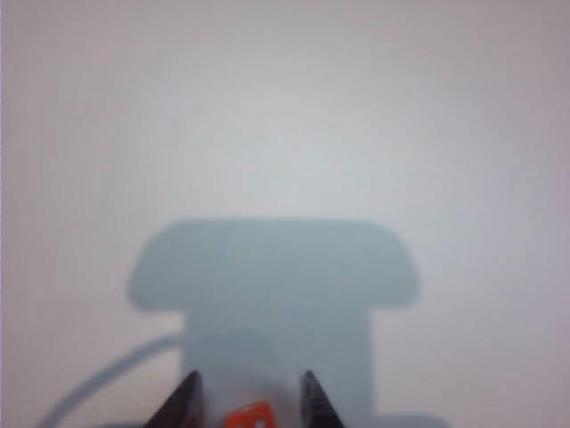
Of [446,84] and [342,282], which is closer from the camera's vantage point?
[342,282]

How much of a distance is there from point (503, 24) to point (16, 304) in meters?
0.193

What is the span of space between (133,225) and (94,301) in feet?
0.080

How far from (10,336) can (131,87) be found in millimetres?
84

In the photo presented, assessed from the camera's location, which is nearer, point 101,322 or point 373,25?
point 101,322

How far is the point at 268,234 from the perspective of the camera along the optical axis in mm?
127

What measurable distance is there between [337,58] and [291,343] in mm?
100

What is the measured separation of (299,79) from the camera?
14.3 centimetres

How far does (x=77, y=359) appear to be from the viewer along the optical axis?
0.112 m

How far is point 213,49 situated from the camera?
0.144 metres

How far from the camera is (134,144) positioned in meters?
0.131

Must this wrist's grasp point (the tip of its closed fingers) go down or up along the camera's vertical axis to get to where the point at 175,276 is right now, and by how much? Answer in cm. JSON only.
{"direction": "up", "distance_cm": 1.8}

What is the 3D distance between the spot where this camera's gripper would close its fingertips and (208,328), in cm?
2.6

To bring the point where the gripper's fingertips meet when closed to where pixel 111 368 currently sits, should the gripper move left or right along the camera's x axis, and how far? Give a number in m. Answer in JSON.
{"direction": "left", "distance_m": 0.040}

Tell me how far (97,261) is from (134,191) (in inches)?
0.93

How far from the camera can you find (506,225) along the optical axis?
13.4 centimetres

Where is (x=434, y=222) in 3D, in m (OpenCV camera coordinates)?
(0.047, 0.003, 0.132)

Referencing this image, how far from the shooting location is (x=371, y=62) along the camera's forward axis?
0.148 meters

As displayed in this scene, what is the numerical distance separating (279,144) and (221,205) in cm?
2.9

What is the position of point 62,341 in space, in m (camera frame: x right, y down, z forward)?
(-0.063, 0.036, 0.113)

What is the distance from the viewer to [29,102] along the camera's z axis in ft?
0.433

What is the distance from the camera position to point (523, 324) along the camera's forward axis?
125 mm

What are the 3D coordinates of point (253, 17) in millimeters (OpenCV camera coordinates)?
(-13, -71, 149)

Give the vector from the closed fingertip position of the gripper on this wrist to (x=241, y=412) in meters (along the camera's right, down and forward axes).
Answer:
(-0.003, 0.013, 0.007)

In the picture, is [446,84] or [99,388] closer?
[99,388]
